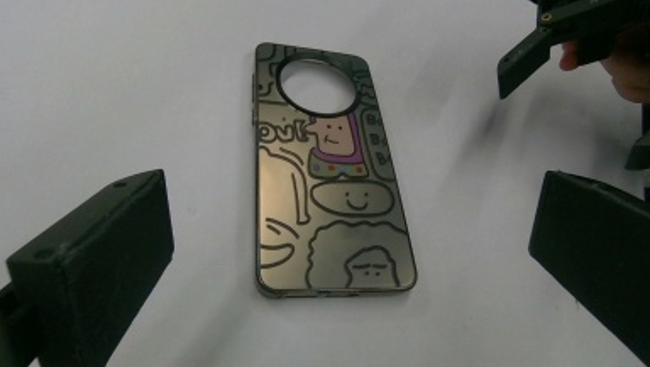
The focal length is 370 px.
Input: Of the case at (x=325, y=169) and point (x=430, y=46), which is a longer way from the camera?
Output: Point (x=430, y=46)
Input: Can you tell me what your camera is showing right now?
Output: A phone case with doodle drawings and a round camera cutout lies on a pale surface between two dark gripper jaws, with part of another dark device and some fingers at the upper right.
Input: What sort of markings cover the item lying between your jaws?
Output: It has dark, cartoon-style line drawings of faces and shapes, with one face coloured in.
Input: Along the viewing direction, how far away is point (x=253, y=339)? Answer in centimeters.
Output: About 15.6 centimeters
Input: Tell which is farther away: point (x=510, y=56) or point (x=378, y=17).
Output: Point (x=378, y=17)
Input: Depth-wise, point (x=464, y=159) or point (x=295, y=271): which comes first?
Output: Point (x=295, y=271)
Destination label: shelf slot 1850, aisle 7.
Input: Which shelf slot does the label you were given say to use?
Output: Slot 1850
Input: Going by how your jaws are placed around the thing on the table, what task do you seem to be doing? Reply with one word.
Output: Grasping
